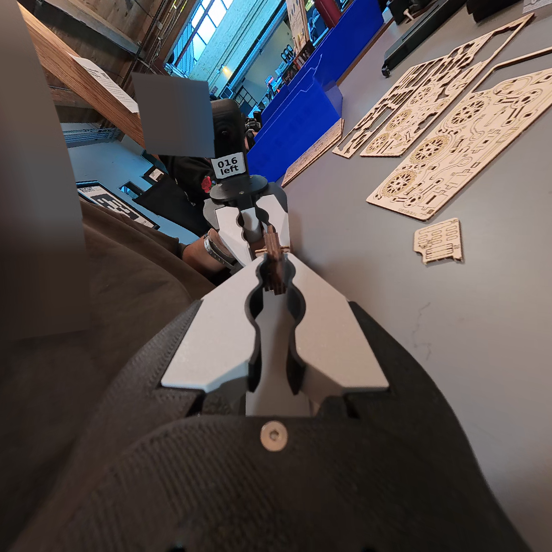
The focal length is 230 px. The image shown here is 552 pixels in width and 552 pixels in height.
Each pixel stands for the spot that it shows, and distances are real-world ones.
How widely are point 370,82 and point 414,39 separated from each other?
0.333 ft

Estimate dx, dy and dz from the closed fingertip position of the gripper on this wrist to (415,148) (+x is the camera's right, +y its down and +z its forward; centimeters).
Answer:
(14.7, -12.0, 9.3)

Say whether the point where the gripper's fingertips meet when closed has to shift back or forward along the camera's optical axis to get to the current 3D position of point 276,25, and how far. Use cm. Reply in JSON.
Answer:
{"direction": "forward", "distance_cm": 467.5}

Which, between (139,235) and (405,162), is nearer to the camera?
(405,162)

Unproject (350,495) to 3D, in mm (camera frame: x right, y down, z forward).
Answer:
(13, 40, 42)

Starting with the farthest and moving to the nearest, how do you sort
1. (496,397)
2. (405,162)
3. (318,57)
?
(318,57) → (405,162) → (496,397)

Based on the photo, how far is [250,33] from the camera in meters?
4.91

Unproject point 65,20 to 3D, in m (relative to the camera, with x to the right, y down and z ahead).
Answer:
(-2.746, -3.330, 3.016)

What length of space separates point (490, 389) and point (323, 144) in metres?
0.50

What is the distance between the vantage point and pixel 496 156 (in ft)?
0.56

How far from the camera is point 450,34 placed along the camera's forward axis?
339 mm

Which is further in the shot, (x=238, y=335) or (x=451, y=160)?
(x=451, y=160)

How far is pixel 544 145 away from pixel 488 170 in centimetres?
2.7

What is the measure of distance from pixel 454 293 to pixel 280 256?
0.352ft

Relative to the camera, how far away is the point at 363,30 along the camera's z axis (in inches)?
27.95

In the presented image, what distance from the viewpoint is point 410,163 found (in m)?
0.24

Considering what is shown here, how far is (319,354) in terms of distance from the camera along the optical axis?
0.238 ft

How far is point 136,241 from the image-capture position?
342 mm

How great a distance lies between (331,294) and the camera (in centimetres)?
9.8

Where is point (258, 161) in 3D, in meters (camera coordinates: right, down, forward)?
(-0.045, -0.292, 0.591)

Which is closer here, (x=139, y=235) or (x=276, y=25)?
(x=139, y=235)

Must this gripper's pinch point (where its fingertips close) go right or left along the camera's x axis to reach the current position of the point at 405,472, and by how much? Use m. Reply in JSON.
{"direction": "right", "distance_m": 0.025}

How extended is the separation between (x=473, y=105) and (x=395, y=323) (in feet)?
0.73

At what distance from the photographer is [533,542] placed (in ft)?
0.26

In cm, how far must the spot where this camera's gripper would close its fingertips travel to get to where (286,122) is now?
48.6

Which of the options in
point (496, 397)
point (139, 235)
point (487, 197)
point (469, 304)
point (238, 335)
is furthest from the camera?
point (139, 235)

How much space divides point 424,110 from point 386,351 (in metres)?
0.33
